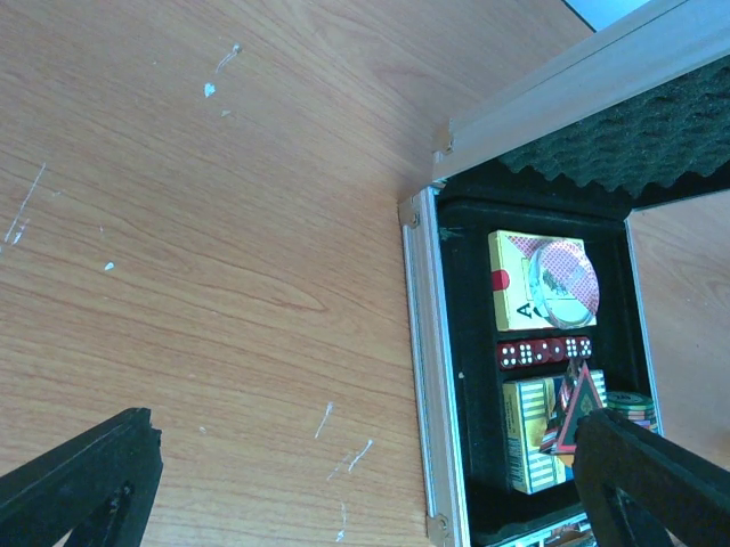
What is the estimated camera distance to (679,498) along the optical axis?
6.4 centimetres

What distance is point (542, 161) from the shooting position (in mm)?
280

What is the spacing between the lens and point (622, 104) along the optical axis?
0.678 ft

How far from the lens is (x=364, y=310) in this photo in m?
0.263

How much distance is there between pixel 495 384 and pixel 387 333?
77mm

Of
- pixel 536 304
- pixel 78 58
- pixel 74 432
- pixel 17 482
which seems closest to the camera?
pixel 17 482

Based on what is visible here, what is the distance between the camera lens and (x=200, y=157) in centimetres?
23.0

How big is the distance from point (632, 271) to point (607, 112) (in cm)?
18.6

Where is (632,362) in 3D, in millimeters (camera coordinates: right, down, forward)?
(214, 70, 349)

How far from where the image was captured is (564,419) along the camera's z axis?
273 mm

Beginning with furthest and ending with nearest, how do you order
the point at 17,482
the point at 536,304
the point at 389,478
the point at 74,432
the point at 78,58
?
1. the point at 536,304
2. the point at 389,478
3. the point at 78,58
4. the point at 74,432
5. the point at 17,482

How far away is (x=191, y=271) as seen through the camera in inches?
8.58

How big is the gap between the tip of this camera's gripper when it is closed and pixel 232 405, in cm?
14.0

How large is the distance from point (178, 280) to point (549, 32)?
1.317 ft

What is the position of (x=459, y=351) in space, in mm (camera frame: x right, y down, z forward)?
(62, 49, 285)

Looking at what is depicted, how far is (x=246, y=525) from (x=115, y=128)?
0.200 metres

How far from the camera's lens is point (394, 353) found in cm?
26.8

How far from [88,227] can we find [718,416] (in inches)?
22.35

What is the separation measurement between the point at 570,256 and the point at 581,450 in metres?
0.247

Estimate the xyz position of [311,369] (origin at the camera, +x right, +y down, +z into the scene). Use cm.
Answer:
(-2.6, 5.1, 24.0)

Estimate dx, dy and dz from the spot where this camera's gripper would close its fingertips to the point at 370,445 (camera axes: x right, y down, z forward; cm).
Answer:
(0.4, 6.1, 15.4)

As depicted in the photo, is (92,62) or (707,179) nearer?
(92,62)

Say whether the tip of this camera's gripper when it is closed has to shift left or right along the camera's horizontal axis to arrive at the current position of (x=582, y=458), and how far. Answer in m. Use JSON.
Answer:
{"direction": "right", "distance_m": 0.044}

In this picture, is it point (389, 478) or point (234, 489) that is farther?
point (389, 478)

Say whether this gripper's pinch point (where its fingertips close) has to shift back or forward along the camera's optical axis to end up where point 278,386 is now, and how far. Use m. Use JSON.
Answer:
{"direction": "forward", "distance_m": 0.135}

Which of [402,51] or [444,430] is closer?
[444,430]

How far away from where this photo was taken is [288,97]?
262 millimetres
